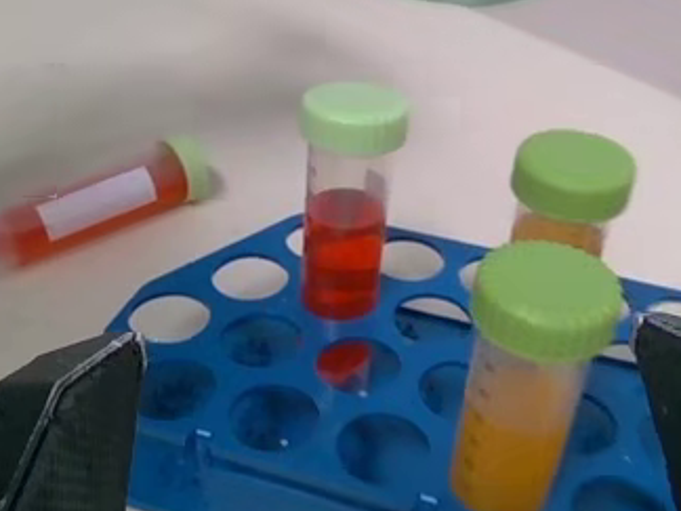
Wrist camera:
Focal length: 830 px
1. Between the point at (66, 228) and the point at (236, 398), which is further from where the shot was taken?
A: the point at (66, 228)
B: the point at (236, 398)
A
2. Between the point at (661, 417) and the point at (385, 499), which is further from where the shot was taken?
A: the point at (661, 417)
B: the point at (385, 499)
B
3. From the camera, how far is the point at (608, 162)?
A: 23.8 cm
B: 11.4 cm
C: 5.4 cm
A
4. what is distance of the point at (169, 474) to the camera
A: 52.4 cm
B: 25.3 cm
B
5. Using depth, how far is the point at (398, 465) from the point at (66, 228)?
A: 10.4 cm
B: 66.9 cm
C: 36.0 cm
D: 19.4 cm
D
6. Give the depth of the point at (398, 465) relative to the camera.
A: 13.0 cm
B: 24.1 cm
B
